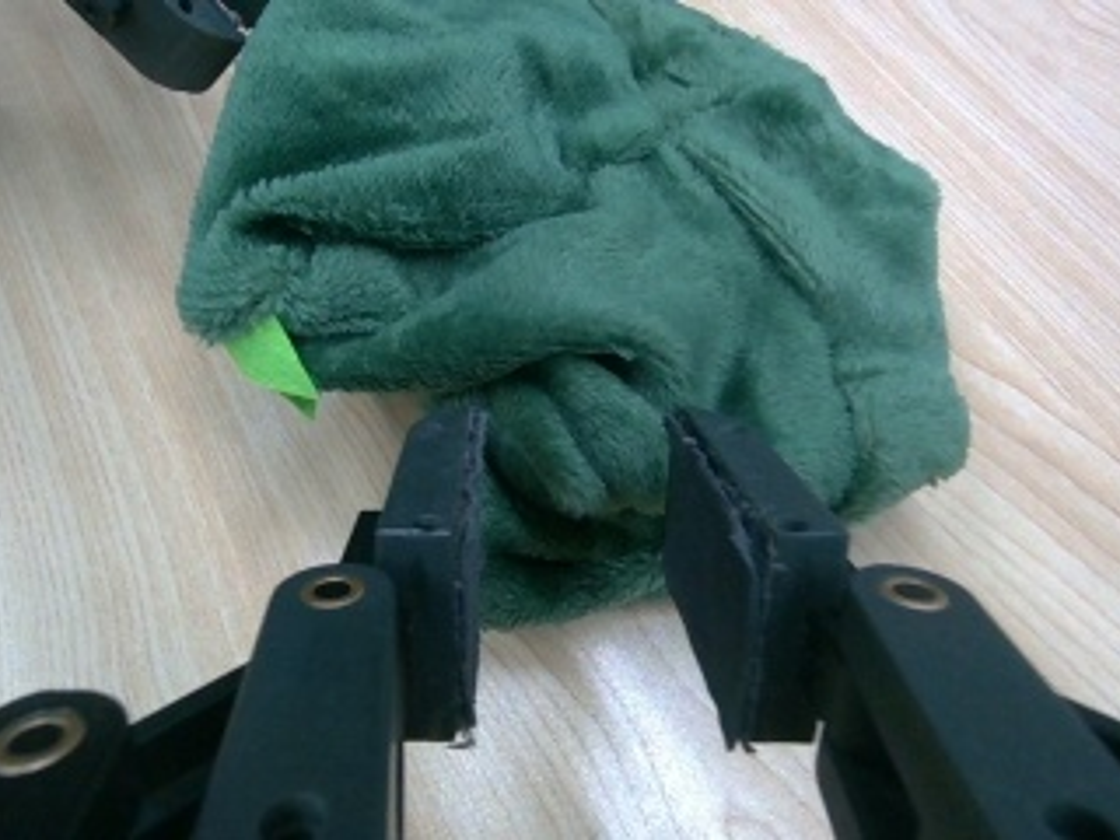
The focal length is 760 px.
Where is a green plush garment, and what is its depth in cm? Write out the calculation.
Position in the image: (558, 215)
Opposite edges: (183, 313), (939, 313)
Apparent size = 939 - 183 = 756 px
Real size ≈ 13.6 cm
Distance from the camera = focal length · real size / apparent size = 760 · 13.6 / 756 = 13.7 cm
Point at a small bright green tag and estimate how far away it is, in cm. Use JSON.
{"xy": [267, 358], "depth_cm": 12.7}
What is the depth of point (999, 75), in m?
0.246
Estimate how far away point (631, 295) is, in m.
0.120
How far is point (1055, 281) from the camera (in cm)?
20.5
